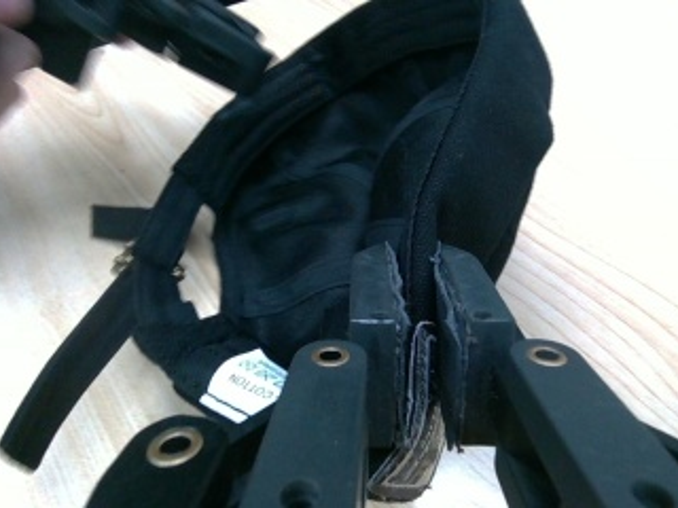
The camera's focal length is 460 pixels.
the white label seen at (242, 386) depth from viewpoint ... 6.7 inches
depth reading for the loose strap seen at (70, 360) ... 7.3 inches
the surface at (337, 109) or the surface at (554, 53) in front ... the surface at (337, 109)
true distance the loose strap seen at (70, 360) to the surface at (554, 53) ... 14.2 inches
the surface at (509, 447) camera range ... 2.7 inches
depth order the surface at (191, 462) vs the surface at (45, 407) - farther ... the surface at (45, 407)
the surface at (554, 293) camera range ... 7.8 inches
